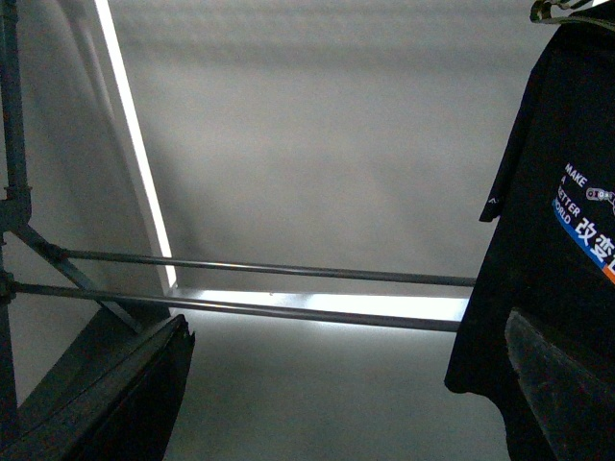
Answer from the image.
Tell me how far into the scene point (549, 417) sits, measured from the camera.
~84 mm
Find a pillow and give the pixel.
pillow not visible
Of point (555, 438) and point (549, 202), which sits deeper in the scene?
point (549, 202)
